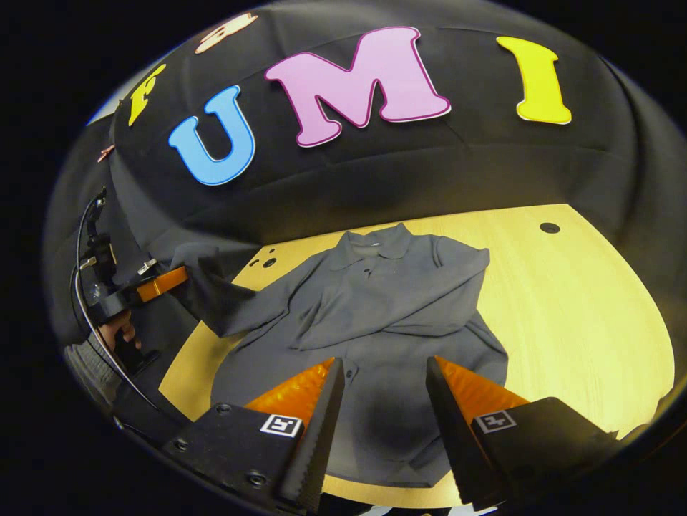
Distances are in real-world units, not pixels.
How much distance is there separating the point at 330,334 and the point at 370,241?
13.24 inches

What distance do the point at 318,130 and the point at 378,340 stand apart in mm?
523

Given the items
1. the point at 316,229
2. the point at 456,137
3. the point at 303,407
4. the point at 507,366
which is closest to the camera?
the point at 303,407

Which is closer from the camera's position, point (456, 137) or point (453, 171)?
point (456, 137)

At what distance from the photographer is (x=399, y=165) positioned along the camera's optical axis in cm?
50.9

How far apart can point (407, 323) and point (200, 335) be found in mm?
610

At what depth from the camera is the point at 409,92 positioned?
342mm

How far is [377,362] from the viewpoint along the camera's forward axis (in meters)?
0.314

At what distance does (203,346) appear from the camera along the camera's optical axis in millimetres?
517

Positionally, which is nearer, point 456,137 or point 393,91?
point 393,91

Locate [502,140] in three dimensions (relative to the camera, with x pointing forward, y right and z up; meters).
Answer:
(0.370, 0.354, 0.321)

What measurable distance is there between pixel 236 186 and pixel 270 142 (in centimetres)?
21.5

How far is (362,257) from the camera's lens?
0.593 m

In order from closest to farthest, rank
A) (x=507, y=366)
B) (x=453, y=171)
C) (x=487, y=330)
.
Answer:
(x=507, y=366)
(x=487, y=330)
(x=453, y=171)

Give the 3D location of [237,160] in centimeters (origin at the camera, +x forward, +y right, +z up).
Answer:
(55.7, -31.7, 31.6)

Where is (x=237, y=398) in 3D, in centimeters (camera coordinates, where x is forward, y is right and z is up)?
(31.7, -21.2, -28.9)

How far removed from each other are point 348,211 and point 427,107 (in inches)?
15.74

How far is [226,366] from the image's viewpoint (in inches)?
15.85

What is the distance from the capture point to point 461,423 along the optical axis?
0.203 feet

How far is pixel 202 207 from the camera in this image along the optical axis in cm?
71.9

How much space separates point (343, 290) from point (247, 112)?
22.41 inches

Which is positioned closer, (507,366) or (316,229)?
(507,366)

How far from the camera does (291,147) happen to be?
0.520 metres
